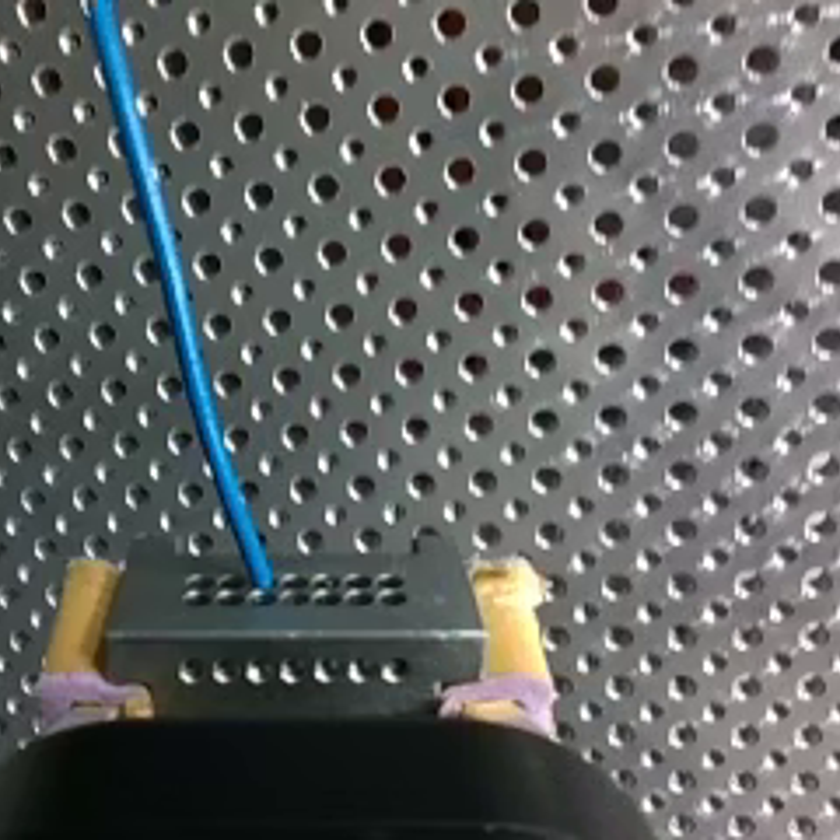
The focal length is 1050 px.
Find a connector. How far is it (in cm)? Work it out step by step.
Position in the image: (292, 638)
Edges: (106, 633), (476, 624)
Apparent size = √((476 − 106)² + (633 − 624)²) = 370 px
True size ≈ 4.0 cm
Depth = focal length × true size / apparent size = 1050 × 4.0 / 370 = 11.4 cm
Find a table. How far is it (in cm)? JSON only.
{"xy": [673, 351], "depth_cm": 31.7}
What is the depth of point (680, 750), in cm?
36.9
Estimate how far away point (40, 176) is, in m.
0.331
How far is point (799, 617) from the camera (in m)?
0.340
